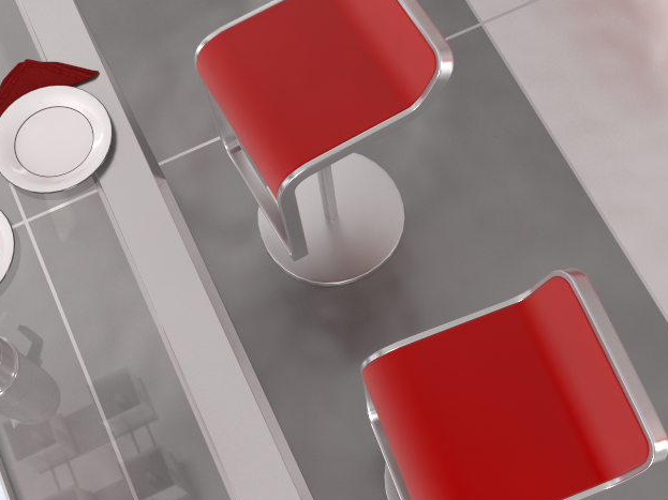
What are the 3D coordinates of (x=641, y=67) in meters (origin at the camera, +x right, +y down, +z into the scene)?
(0.92, -0.55, 2.87)

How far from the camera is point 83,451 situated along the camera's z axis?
1.51 metres

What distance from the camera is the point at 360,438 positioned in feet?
8.16

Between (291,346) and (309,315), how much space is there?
0.10m

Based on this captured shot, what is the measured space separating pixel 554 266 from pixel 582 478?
1.03m

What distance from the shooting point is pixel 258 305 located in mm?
2649

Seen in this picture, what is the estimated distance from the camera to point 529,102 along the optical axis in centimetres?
284

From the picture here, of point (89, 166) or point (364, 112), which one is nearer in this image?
point (89, 166)

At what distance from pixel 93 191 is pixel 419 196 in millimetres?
1256

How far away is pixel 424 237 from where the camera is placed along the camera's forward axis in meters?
2.70

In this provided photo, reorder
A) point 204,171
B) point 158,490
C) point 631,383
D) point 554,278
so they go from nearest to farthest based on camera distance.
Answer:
1. point 158,490
2. point 631,383
3. point 554,278
4. point 204,171

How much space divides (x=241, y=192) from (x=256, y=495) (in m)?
1.44

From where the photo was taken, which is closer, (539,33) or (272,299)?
(272,299)

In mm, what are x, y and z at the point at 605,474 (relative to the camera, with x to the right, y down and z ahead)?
(491, 407, 1686)

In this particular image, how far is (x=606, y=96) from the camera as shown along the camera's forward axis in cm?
283

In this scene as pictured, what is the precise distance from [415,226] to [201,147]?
683mm

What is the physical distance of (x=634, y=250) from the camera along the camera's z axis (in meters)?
2.64

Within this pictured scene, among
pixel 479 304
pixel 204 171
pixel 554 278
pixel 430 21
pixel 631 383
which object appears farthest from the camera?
pixel 204 171

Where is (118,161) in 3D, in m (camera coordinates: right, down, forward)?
(-0.38, -0.16, 1.70)

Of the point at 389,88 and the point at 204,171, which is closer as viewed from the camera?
the point at 389,88

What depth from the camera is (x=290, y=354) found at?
8.49 ft

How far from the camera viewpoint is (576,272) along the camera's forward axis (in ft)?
5.71

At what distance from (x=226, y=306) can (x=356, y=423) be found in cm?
49
